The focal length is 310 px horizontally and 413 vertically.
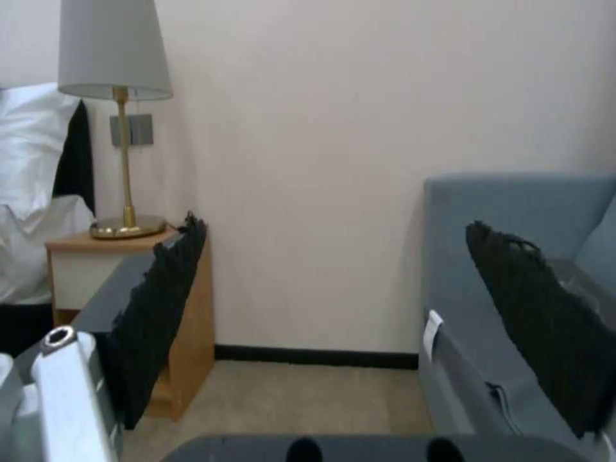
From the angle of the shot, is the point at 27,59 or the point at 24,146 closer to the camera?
the point at 24,146

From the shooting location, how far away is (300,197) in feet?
4.036

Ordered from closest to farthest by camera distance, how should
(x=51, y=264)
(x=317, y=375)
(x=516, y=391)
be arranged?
1. (x=516, y=391)
2. (x=51, y=264)
3. (x=317, y=375)

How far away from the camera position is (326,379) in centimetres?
119.9

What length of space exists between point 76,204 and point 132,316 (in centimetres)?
145.0

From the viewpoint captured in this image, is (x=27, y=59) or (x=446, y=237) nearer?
(x=446, y=237)

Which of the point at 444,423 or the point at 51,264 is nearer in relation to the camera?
the point at 444,423

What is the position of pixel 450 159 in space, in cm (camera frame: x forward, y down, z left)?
(115.2, -20.2, -52.2)

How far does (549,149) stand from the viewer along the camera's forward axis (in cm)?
110.8

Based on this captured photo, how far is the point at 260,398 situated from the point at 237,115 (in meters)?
0.800

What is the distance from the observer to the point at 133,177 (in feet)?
4.249

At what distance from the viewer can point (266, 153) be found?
1.226m

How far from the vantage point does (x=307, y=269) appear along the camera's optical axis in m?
1.255

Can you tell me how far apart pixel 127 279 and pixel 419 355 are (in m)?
1.201

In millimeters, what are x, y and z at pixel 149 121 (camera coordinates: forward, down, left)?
(1263, -337, 646)

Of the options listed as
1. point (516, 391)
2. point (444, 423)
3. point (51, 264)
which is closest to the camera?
point (516, 391)

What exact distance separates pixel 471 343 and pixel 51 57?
1664mm

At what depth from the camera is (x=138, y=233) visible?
101.5 centimetres

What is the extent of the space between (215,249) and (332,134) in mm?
588

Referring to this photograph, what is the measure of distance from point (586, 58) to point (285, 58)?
1.036 metres

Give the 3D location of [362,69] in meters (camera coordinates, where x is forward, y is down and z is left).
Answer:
(1.151, -0.451, -0.197)

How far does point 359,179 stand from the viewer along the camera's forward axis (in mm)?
1198

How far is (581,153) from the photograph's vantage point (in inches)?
43.19
